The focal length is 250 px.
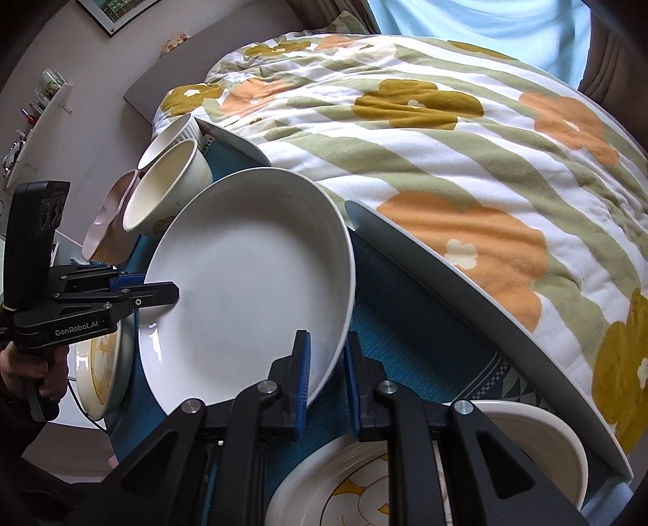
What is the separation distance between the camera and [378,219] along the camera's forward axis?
124 mm

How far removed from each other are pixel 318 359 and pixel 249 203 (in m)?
0.12

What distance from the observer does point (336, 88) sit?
57.5 centimetres

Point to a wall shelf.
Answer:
(42, 125)

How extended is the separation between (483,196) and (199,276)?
1.321ft

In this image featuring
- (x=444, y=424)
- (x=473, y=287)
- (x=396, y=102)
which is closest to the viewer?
(x=444, y=424)

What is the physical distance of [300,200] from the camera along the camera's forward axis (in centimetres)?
15.3

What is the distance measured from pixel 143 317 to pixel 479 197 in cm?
45.6

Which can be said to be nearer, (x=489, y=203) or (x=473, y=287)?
(x=473, y=287)

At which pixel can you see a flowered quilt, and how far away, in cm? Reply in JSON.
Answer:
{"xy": [445, 142], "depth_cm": 36.5}

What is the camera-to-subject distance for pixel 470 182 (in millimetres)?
336

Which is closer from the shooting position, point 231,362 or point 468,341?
point 468,341

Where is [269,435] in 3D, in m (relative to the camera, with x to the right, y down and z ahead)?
(-0.017, 0.048, 0.063)

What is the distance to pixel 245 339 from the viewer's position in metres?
0.15

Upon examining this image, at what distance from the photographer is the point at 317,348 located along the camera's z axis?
125mm

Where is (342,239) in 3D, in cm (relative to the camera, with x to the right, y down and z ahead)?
(0.9, -1.9, 12.7)

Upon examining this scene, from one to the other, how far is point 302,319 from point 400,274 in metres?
0.06

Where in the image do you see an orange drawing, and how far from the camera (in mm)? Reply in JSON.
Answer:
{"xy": [364, 486], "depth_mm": 98}

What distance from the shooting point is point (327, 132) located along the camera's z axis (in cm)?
50.2

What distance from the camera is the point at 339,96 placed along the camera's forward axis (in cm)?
55.2
